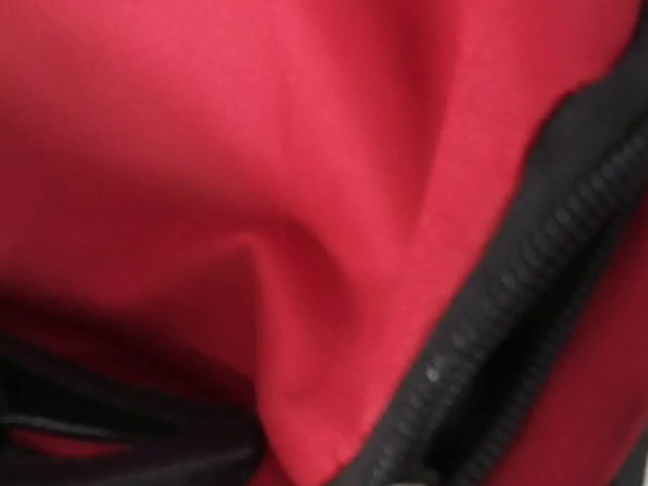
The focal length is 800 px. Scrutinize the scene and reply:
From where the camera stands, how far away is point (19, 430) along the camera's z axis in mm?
165

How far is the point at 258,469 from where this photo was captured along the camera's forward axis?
0.487 ft

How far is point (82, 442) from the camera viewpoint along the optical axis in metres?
0.16

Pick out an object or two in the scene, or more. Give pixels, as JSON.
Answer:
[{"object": "partly open zipper", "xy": [552, 271]}]

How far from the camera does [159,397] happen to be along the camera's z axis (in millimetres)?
159

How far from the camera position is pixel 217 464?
0.476 feet

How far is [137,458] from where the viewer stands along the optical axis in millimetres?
141

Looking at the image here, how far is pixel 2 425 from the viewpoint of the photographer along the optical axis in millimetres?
164

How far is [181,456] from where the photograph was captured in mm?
144
